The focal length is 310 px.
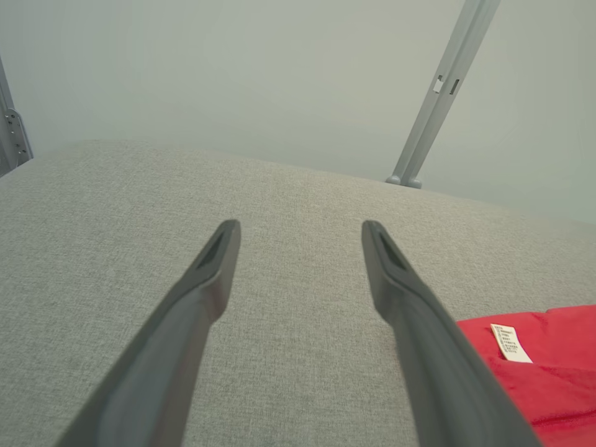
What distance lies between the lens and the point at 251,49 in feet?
1.864

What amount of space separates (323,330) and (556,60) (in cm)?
71.7

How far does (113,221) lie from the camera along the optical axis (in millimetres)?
280

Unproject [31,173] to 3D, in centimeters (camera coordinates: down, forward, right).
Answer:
(-5.6, 32.3, -29.8)

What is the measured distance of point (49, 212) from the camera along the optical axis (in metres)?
0.277

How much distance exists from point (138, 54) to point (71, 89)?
0.588 ft

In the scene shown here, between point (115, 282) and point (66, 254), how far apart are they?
5.4 centimetres

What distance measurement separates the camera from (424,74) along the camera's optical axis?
58.9 centimetres

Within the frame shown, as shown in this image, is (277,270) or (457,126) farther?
(457,126)

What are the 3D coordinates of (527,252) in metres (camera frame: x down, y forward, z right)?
(0.037, 0.382, 0.288)

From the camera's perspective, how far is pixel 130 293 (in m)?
0.225

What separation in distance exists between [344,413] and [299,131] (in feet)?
1.864

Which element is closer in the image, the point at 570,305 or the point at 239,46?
the point at 570,305

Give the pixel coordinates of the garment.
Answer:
(589, 372)

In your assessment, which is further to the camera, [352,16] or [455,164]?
[455,164]

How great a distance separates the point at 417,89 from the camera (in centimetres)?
60.6

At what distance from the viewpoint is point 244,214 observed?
323 mm

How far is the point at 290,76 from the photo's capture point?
1.954 ft
